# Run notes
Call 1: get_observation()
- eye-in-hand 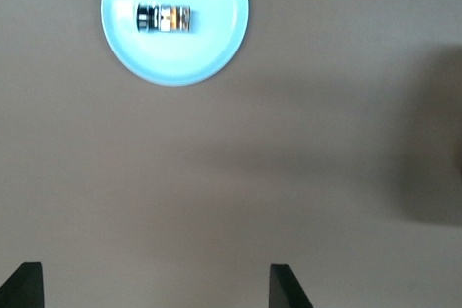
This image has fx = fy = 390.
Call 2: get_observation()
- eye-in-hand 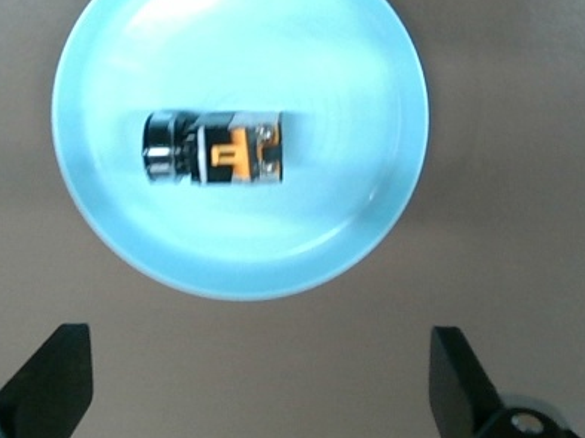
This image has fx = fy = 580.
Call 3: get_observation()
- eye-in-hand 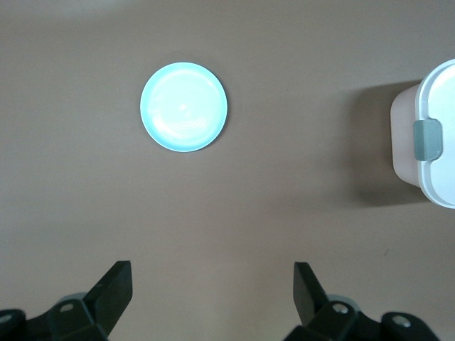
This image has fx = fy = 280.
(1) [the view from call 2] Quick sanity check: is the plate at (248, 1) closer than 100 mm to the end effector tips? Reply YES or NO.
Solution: NO.
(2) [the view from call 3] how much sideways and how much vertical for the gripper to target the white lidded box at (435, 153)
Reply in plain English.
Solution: To line the gripper up with the white lidded box at (435, 153), it should move 334 mm to the right and 71 mm up.
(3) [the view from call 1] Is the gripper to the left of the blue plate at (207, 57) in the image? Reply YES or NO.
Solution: YES.
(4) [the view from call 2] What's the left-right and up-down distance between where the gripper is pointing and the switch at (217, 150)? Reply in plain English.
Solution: The gripper is lined up with the switch at (217, 150) once it moves 27 mm to the left and 48 mm up.
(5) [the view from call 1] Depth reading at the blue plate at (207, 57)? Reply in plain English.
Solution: The camera's distance to the blue plate at (207, 57) comes out to 508 mm.
